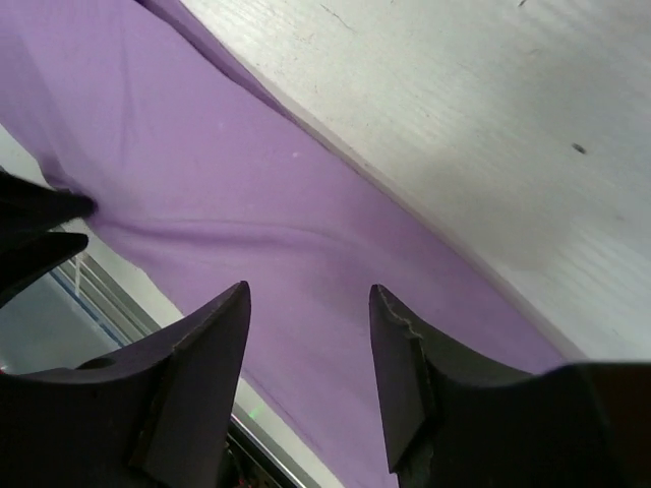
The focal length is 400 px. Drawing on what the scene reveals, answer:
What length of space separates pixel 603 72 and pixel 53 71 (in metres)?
0.330

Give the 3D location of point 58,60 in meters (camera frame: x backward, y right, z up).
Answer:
(-0.272, -0.185, 0.131)

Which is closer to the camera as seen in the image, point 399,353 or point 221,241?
point 399,353

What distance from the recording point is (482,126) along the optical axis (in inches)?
5.93

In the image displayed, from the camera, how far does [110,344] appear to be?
1.412 feet

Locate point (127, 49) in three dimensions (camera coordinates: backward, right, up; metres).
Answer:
(-0.232, -0.117, 0.119)

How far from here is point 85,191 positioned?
324 millimetres

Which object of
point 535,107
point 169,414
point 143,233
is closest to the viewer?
point 169,414

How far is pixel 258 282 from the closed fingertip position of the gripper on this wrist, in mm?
112

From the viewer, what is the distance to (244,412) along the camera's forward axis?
335 millimetres

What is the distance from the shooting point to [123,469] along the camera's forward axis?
60 millimetres

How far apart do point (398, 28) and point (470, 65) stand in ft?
0.104

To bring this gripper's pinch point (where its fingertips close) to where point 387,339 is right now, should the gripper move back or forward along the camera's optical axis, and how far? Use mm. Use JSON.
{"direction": "back", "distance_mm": 42}

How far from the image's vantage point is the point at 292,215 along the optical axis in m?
0.218

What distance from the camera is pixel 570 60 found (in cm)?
12.9

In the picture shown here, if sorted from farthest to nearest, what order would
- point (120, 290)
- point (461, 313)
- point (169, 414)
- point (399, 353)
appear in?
point (120, 290), point (461, 313), point (399, 353), point (169, 414)

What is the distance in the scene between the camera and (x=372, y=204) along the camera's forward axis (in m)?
0.189

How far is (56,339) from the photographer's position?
52.3 cm

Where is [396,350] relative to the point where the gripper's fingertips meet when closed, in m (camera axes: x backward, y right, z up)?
(0.053, 0.023, -0.008)

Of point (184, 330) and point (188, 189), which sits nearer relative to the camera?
point (184, 330)

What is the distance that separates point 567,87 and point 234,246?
0.192 m

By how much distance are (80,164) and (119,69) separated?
105mm

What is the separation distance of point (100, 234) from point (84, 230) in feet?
0.082

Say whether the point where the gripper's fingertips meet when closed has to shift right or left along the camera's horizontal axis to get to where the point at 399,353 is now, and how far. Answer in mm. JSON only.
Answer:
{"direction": "right", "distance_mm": 23}

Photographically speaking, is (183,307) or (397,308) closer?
(397,308)

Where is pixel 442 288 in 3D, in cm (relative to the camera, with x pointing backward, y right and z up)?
(-18.7, 5.5, -1.8)

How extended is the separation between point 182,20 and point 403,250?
0.163 metres
